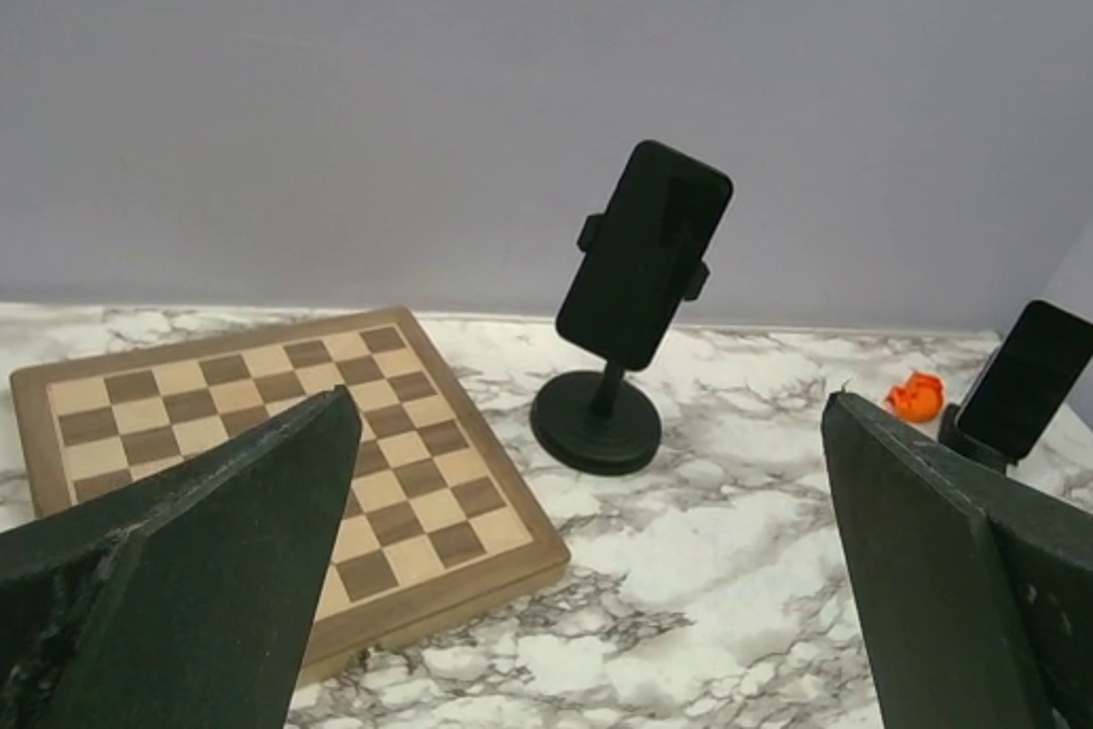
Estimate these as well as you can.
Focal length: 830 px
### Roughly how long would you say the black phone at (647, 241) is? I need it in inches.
5.7in

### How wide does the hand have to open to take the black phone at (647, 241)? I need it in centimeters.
8.2cm

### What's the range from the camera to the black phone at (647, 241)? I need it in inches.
21.3in

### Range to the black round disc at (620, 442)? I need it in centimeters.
67.6cm

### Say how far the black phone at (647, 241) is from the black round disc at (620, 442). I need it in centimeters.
20.4cm

